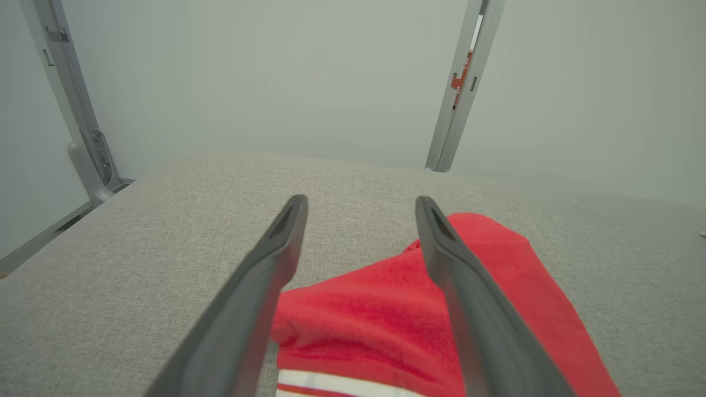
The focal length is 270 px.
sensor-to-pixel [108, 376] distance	161 millimeters.
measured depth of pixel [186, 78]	685 millimeters.
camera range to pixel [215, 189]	339 millimeters.
